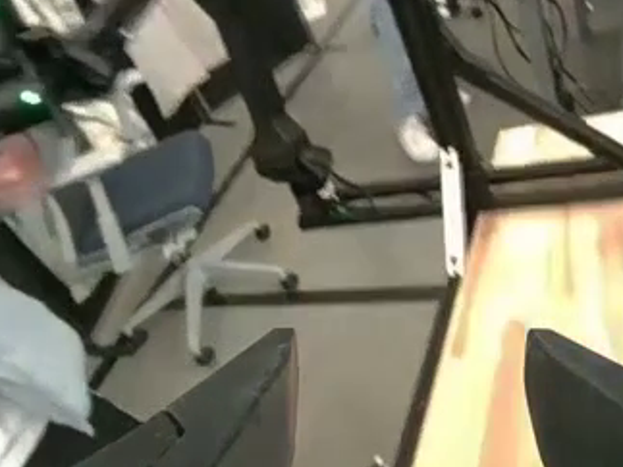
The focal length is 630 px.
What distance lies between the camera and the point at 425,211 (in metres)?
0.885

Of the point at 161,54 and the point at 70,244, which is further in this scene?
the point at 161,54

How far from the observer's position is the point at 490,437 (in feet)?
1.880

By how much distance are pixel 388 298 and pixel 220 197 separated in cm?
132.4

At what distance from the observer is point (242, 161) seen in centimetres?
339.2

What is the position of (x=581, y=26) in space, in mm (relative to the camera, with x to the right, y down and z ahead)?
(1105, -847, 2493)

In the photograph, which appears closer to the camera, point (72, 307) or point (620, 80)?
point (620, 80)

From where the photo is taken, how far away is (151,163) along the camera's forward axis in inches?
84.84

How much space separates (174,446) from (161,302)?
8.063 feet

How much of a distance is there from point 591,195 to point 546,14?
1163mm

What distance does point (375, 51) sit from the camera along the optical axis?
11.956ft

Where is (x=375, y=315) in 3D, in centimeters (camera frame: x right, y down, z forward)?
(21.3, 26.9, 205.3)

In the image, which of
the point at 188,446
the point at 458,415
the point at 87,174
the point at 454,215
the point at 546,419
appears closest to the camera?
the point at 188,446

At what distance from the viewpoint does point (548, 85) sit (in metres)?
1.827

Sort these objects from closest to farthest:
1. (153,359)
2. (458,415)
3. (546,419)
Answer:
1. (546,419)
2. (458,415)
3. (153,359)

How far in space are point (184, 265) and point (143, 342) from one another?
0.340 metres

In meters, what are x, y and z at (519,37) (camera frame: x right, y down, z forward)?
(0.624, -0.584, 1.841)

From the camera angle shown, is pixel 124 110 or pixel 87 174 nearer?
pixel 87 174

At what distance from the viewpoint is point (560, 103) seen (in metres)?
1.852

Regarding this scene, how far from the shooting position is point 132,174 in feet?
7.029

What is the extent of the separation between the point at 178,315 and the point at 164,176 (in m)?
0.692

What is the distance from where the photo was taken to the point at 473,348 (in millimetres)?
661

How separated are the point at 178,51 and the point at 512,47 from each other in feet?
6.757
